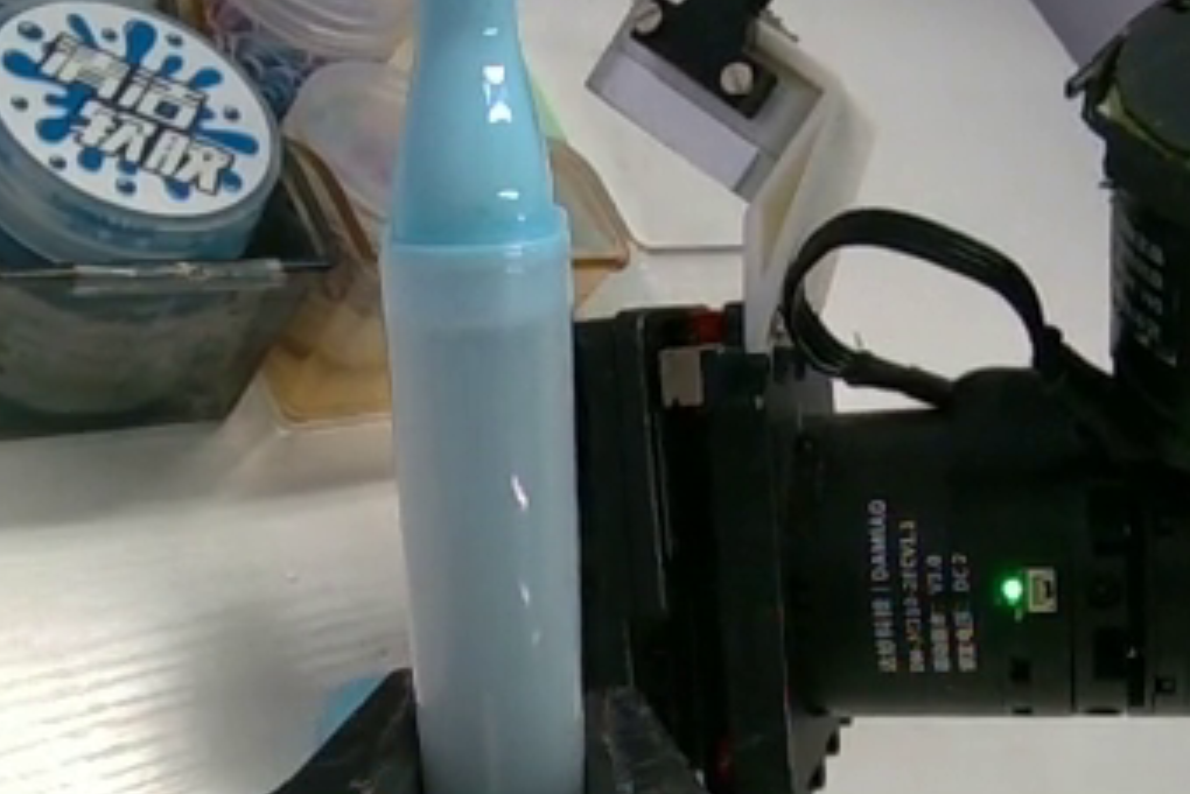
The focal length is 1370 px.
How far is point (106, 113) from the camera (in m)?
0.273
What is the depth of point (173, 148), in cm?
27.8
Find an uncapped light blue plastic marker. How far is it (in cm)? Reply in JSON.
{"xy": [484, 470], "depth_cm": 10.5}
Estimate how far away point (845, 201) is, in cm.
24.2
